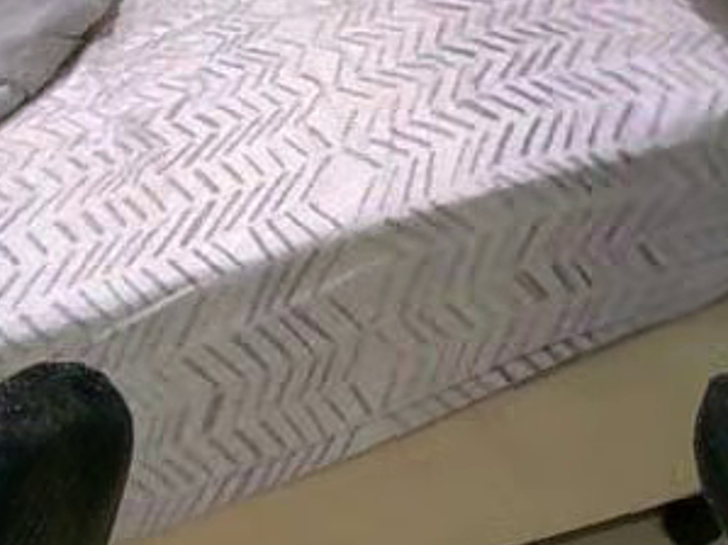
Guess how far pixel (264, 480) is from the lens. 0.702 m
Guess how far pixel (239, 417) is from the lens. 0.667 m
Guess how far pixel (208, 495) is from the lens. 0.699 m
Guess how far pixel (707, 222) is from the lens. 0.665 m
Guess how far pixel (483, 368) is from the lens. 0.688 m
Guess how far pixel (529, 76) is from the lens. 0.665 m
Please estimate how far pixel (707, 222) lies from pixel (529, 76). 0.154 m
